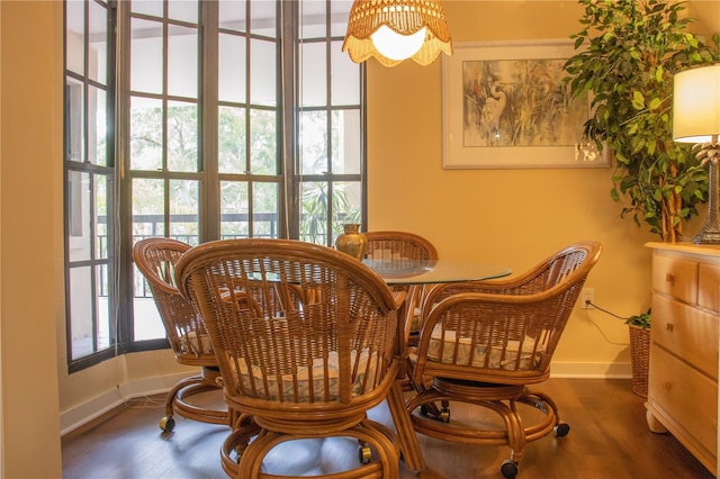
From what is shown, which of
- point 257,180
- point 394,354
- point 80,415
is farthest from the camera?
point 257,180

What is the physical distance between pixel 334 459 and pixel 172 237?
1517 millimetres

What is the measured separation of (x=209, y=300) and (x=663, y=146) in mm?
2403

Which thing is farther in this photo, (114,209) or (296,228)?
(296,228)

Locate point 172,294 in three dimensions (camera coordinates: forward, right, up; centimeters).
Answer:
(198, -72, -21)

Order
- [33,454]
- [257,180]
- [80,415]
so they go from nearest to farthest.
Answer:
[33,454] < [80,415] < [257,180]

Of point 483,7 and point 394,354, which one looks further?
point 483,7

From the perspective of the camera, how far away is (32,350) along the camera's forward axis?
130cm

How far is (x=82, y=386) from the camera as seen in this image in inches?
92.8

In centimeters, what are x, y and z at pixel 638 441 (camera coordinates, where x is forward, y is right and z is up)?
(212, 114, -83)

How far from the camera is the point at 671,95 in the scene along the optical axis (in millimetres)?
2551

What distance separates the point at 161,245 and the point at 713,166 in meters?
2.33

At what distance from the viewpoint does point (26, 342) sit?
1288 millimetres

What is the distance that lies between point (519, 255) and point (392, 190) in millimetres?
850

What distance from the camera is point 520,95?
9.94 ft

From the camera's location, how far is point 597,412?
8.04 feet

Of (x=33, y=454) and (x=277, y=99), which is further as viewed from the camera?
(x=277, y=99)

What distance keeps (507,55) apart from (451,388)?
206 cm

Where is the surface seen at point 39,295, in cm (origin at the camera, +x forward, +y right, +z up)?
(132, -82, -14)

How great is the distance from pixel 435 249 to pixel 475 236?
0.28m

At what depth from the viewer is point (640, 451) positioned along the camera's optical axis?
202 cm

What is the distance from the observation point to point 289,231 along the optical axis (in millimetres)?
3115

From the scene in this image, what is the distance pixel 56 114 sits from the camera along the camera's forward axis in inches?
85.0
